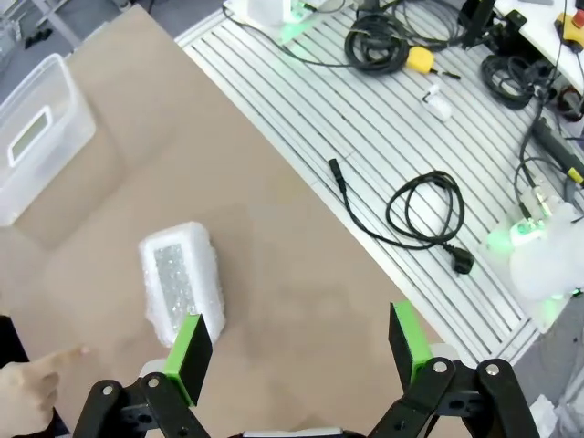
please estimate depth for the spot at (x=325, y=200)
about 23.3 inches
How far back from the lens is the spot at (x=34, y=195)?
about 19.4 inches
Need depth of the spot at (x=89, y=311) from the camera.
about 17.6 inches
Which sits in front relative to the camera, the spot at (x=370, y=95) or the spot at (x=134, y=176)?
the spot at (x=134, y=176)
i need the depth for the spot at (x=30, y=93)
about 18.5 inches
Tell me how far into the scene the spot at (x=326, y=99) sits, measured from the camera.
about 25.0 inches
